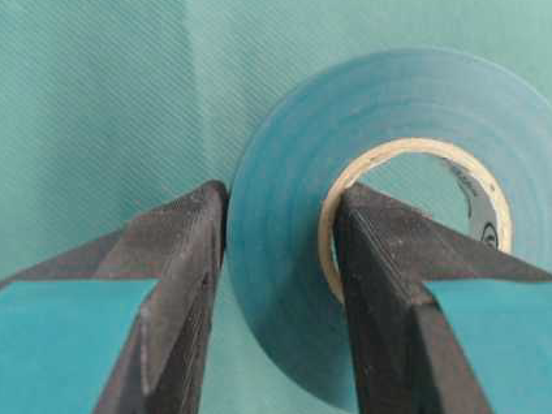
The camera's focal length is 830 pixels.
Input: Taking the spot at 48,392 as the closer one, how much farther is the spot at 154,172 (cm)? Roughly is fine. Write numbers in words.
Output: thirteen centimetres
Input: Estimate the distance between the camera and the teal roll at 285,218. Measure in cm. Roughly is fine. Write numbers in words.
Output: fifteen centimetres
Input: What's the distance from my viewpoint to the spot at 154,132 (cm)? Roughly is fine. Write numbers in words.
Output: twenty-two centimetres
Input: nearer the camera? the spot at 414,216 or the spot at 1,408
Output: the spot at 1,408
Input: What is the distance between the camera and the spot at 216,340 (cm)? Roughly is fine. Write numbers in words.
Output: twenty-two centimetres
